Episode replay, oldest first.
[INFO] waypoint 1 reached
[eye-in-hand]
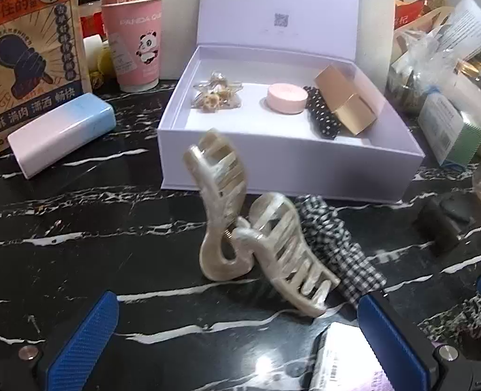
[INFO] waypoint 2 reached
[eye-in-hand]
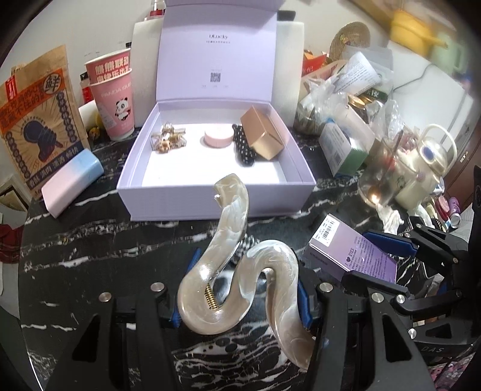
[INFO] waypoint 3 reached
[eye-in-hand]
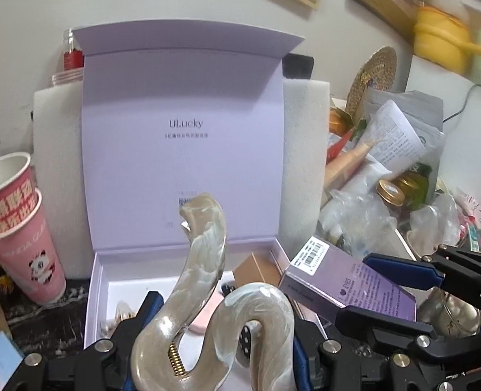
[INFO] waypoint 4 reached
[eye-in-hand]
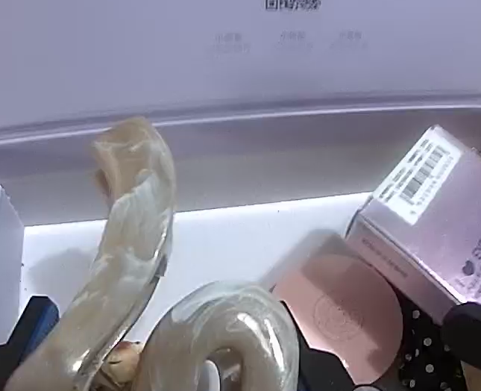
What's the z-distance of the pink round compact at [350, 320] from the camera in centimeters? 15.3
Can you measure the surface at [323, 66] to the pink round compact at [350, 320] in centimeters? 8.7
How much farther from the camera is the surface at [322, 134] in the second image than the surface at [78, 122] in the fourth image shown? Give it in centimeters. 21.2
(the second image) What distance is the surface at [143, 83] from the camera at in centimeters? 26.8
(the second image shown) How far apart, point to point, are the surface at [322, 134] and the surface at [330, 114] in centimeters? 5.5
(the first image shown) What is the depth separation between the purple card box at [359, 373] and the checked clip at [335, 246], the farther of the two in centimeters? 4.9
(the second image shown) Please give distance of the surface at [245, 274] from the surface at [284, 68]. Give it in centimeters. 37.8
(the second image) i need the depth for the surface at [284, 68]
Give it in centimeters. 28.9
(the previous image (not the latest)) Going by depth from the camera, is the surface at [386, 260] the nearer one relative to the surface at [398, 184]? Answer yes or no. yes
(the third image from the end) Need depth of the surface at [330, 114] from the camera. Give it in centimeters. 30.6
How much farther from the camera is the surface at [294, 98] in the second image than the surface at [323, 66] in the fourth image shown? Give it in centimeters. 17.8
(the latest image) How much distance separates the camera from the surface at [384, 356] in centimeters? 14.8
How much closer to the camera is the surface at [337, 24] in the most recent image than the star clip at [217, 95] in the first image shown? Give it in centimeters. 17.6
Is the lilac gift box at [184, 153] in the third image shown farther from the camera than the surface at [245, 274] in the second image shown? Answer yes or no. yes
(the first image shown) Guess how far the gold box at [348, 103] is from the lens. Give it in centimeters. 28.8
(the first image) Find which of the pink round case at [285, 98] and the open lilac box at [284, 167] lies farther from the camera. pink round case
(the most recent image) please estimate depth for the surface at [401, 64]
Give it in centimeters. 15.6
